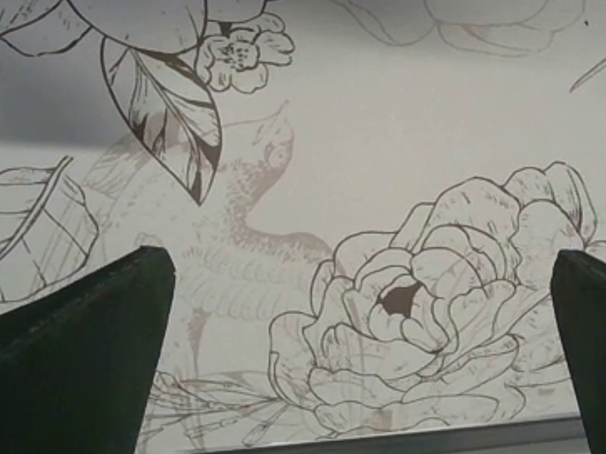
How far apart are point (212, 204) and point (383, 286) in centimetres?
6.7

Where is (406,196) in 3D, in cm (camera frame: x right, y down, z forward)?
(3.2, -1.0, 20.1)

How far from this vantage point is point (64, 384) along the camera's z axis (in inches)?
4.10

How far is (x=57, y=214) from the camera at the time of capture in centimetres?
18.2

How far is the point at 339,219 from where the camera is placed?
0.202 m

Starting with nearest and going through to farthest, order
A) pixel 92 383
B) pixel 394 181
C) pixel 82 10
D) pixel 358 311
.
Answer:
pixel 92 383
pixel 82 10
pixel 394 181
pixel 358 311

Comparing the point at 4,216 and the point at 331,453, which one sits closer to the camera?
the point at 4,216

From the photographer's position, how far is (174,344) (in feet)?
0.717

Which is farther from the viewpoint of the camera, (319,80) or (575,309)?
(319,80)

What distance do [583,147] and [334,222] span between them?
0.278 feet

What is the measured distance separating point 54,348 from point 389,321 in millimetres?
149

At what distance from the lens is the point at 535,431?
29.6 centimetres

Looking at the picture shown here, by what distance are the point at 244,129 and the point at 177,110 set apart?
18 mm

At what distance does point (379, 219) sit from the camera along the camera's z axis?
0.673 feet

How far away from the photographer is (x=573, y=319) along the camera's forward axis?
133mm

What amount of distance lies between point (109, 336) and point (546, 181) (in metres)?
0.149

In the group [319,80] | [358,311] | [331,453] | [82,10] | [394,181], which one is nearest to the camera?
[82,10]

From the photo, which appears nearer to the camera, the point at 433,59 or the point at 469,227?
the point at 433,59

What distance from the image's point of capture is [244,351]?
22.7 centimetres

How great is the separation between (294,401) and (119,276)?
5.37 inches

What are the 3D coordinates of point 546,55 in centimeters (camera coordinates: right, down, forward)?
(7.1, -5.0, 18.1)

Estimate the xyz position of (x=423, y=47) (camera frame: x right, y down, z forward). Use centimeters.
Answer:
(3.3, -4.9, 17.3)

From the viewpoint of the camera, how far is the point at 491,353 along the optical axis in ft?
0.839
